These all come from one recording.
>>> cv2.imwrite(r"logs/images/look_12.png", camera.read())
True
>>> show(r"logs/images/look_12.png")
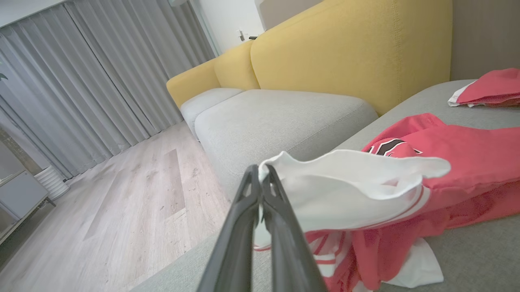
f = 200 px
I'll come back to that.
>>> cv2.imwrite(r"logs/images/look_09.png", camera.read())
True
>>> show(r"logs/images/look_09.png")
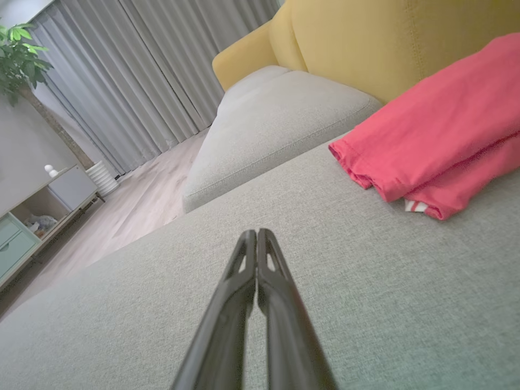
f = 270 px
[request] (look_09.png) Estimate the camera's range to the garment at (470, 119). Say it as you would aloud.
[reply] Twenty-one centimetres
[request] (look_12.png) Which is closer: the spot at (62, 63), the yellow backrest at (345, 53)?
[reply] The yellow backrest at (345, 53)
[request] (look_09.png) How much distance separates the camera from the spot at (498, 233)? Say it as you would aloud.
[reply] Seventeen centimetres
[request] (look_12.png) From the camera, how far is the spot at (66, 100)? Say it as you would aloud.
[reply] Two hundred fifty-nine centimetres
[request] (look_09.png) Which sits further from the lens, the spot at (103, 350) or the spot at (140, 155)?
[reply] The spot at (140, 155)
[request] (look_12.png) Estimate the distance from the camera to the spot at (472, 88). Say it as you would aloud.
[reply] Thirty-seven centimetres
